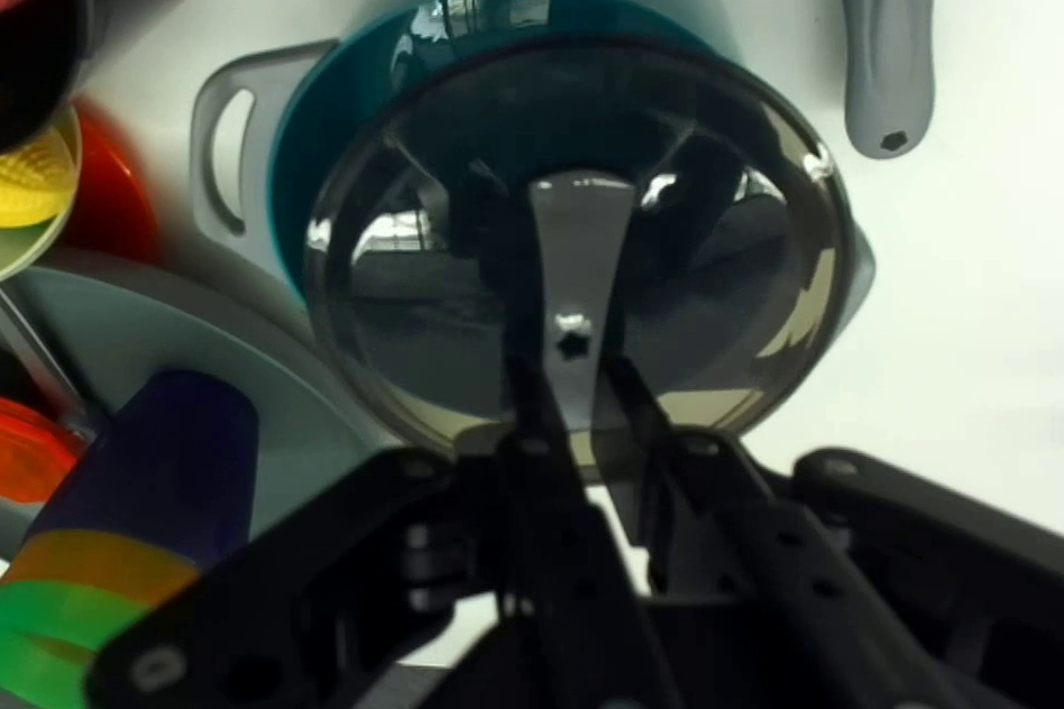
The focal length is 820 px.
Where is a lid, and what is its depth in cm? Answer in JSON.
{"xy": [595, 180], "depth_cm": 15.4}
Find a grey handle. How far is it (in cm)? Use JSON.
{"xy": [266, 73], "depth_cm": 16.4}
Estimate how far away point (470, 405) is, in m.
0.194
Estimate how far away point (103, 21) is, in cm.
15.6
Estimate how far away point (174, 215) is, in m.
0.298
